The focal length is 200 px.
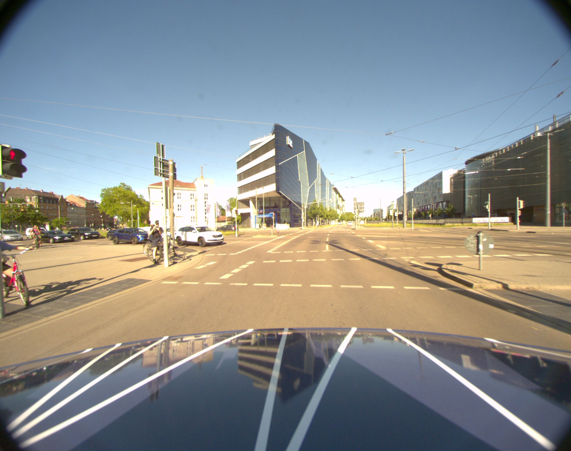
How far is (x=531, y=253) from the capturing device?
28.7 feet

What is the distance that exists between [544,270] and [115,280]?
12.7m

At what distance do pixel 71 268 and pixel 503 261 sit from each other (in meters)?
16.5

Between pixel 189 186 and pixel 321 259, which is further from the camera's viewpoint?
pixel 189 186

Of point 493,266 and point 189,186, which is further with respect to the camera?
point 189,186

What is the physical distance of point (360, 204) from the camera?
39.3 meters

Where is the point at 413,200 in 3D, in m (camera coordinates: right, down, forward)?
(18.24, -3.88, 28.75)

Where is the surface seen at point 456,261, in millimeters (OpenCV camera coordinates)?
(6426, 1264, 7559)

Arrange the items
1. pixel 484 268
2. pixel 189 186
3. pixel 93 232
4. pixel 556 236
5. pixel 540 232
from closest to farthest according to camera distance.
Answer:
pixel 484 268
pixel 556 236
pixel 540 232
pixel 93 232
pixel 189 186

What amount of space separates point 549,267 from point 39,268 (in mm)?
17798

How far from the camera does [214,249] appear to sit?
568 inches

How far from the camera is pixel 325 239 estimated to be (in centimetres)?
1781

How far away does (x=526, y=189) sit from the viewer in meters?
55.7

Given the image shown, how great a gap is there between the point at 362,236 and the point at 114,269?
18715mm

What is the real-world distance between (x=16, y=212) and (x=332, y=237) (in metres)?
97.8

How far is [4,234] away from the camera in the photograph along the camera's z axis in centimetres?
2820

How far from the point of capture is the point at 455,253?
29.9ft

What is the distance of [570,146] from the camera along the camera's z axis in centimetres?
4244

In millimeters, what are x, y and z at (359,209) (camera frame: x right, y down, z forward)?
(14224, -3462, 39164)

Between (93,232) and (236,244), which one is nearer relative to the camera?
(236,244)

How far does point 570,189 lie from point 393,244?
203 feet

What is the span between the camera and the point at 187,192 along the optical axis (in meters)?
60.7

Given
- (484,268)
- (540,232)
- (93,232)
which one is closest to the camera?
(484,268)
